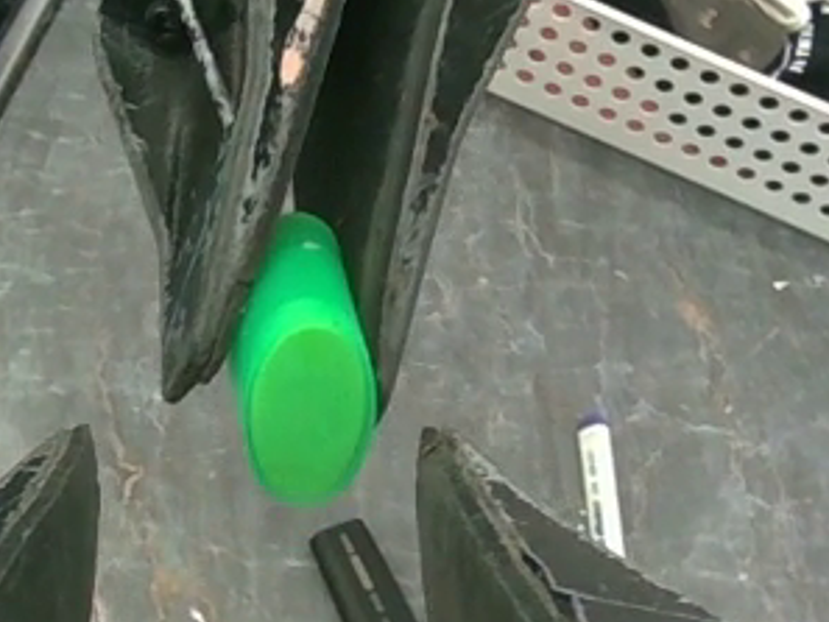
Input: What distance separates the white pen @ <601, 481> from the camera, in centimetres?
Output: 50.1cm
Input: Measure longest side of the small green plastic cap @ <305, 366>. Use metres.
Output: 0.035m
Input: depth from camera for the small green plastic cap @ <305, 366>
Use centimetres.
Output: 13.9cm
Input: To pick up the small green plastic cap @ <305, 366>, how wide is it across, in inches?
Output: 0.6in
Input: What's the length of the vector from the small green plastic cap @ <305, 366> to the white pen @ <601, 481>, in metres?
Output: 0.391m
